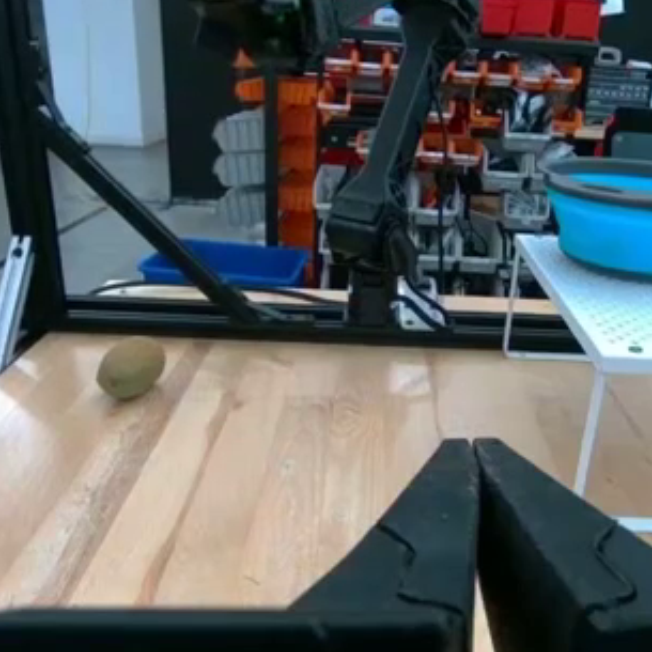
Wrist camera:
- Would a 26 mm slot accommodate the kiwi at 133,362 widthwise?
- no
- Compute the depth of the kiwi at 133,362 in camera coordinates. (in millimetres)
- 625 mm
